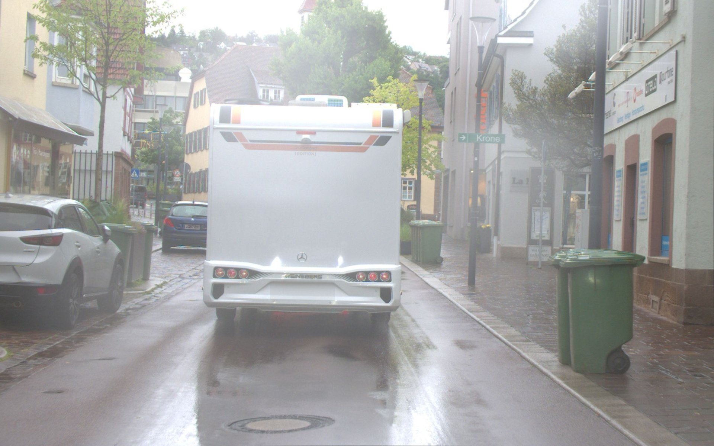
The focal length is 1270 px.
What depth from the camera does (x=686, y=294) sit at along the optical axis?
1696cm

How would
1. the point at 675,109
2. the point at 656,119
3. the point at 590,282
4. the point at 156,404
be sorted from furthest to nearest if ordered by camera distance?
the point at 656,119 → the point at 675,109 → the point at 590,282 → the point at 156,404

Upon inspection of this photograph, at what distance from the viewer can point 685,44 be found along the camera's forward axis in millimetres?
17581

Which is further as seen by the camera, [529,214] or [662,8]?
[529,214]

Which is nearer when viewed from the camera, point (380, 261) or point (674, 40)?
point (380, 261)

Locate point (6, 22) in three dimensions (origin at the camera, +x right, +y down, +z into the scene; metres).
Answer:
(-7.89, -4.41, 28.86)

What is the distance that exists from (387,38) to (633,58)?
1341 inches

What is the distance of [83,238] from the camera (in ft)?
49.3

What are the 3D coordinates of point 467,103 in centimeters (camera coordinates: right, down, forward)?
(506, -513, 5724)

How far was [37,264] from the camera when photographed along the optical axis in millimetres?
14219

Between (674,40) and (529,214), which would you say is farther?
(529,214)

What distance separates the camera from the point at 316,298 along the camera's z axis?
14.1 m

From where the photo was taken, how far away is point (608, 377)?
11.3 metres

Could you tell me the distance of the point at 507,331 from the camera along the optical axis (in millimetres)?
15261

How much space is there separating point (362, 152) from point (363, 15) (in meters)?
40.9

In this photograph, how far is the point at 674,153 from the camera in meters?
18.7

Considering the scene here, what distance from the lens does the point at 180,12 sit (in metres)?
23.3

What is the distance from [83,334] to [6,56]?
15946 mm

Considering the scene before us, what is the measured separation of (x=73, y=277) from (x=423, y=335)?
158 inches

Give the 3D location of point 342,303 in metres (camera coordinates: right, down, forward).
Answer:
(-0.13, 0.93, 14.08)

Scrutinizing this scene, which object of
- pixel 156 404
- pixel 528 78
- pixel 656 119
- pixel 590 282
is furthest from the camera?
pixel 528 78

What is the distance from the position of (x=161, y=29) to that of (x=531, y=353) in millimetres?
11429

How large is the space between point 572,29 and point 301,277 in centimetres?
2423
